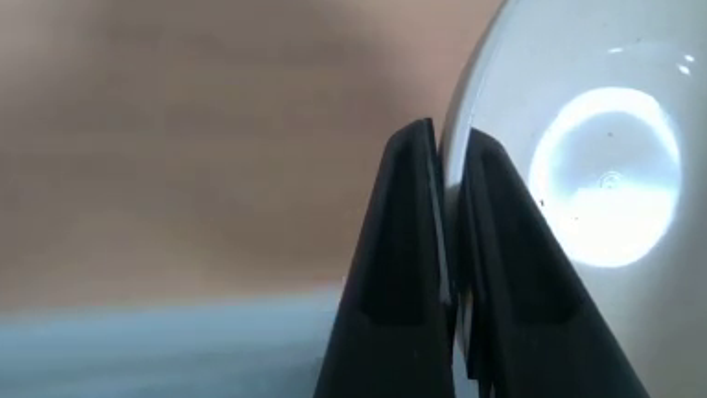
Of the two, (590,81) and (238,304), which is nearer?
(590,81)

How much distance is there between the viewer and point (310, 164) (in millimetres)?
256

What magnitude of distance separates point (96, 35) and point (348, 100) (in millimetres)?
107

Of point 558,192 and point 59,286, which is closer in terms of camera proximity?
point 558,192

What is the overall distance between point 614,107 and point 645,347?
0.067 m

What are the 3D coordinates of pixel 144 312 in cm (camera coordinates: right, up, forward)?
(-7.2, -3.9, 21.7)

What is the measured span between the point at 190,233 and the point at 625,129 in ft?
0.510

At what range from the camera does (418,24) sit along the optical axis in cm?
30.4

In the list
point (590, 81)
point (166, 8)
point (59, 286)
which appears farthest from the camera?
point (166, 8)

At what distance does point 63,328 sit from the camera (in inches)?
8.20

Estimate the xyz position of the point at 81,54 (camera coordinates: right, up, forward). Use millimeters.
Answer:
(-107, 58, 245)

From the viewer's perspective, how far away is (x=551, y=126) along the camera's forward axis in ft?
0.530

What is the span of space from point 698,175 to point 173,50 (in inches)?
8.08

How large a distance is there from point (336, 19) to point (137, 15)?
0.089m

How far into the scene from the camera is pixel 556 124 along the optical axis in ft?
0.530

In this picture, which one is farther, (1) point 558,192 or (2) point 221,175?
(2) point 221,175

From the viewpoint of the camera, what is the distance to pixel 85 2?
0.254 meters

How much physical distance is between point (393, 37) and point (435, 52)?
0.023m

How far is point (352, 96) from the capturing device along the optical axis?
10.83 inches

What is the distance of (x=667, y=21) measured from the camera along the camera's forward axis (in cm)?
14.8

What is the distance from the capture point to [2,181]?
219 mm

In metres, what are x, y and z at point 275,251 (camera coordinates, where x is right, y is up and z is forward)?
(-0.030, -0.020, 0.238)

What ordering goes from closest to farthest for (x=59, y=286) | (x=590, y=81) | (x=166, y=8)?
(x=590, y=81)
(x=59, y=286)
(x=166, y=8)
